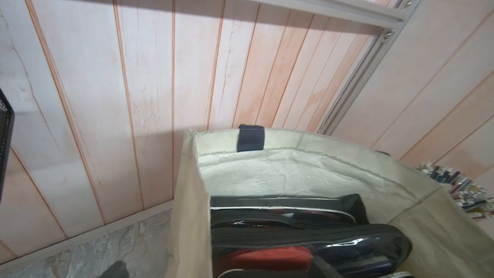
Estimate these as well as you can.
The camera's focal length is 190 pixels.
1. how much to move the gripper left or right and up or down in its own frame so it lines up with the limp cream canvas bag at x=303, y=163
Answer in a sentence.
Shift 11.3 cm to the right and 3.4 cm down.
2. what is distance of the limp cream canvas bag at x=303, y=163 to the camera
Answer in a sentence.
Its depth is about 25.6 cm.
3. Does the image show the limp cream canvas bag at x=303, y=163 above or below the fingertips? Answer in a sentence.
In the image, the limp cream canvas bag at x=303, y=163 is above the fingertips.
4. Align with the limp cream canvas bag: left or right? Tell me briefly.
Right!
